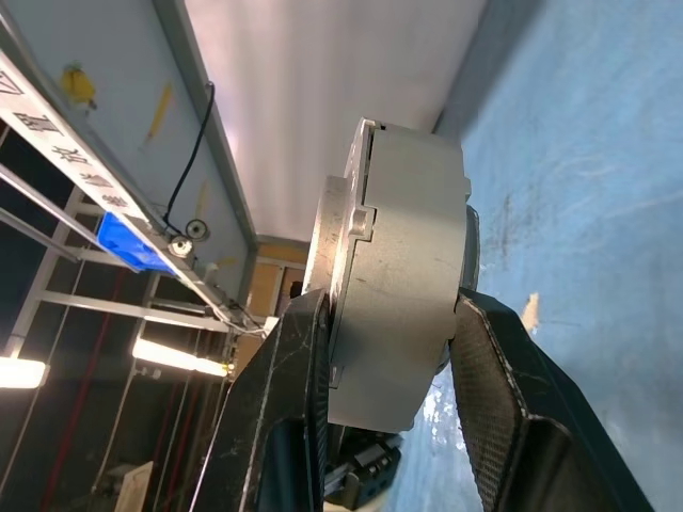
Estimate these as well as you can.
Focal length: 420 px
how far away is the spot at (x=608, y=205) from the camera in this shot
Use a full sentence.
From the lens, the spot at (x=608, y=205) is about 0.253 m away.
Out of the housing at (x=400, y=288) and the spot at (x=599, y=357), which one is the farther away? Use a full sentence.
For the housing at (x=400, y=288) versus the spot at (x=599, y=357), the deeper object is the spot at (x=599, y=357).
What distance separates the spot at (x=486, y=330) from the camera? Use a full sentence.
The spot at (x=486, y=330) appears at a camera distance of 0.075 m.
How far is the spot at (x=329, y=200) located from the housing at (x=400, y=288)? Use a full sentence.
The distance from the spot at (x=329, y=200) to the housing at (x=400, y=288) is 0.034 m.
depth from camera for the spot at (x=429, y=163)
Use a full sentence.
From the lens, the spot at (x=429, y=163) is about 0.101 m away.
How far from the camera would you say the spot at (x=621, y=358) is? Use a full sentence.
The spot at (x=621, y=358) has a depth from the camera of 0.214 m.
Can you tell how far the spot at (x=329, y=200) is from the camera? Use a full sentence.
From the viewpoint of this photo, the spot at (x=329, y=200) is 0.111 m away.
